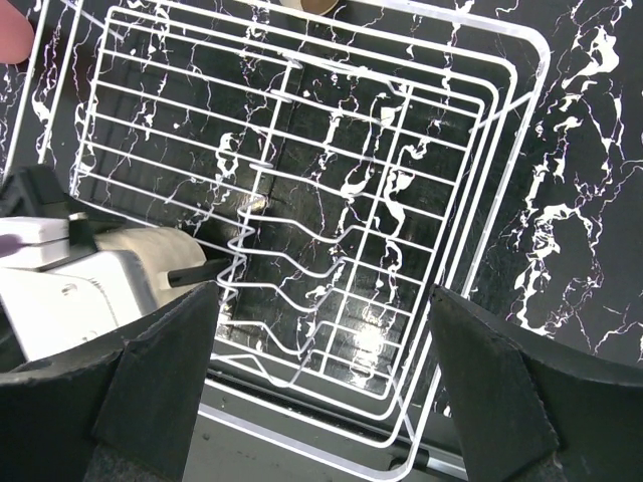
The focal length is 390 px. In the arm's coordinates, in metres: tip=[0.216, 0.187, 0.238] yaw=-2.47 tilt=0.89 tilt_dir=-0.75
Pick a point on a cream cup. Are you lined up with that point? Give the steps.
Cream cup: at (161, 262)
Spot straight below the gripper: (366, 266)
Offset right in the picture ≈ -0.151 m
Offset up in the picture ≈ 0.008 m
Picture right, in the arm's axes = (cos(yaw), sin(yaw)) = (cos(-2.47), sin(-2.47)) = (-0.783, -0.622)
Picture up, in the arm's axes = (-sin(yaw), cos(yaw)) = (0.622, -0.783)
Move = offset right × picture right + offset up × picture up = -0.151 × (-0.783, -0.622) + 0.008 × (0.622, -0.783) = (0.123, 0.088) m
Target = tip + move = (0.216, 0.187) + (0.123, 0.088) = (0.339, 0.275) m
Length of the move = √(0.123² + 0.088²) = 0.151 m
Lined up (within 0.02 m)? 0.151 ≥ 0.02, so no
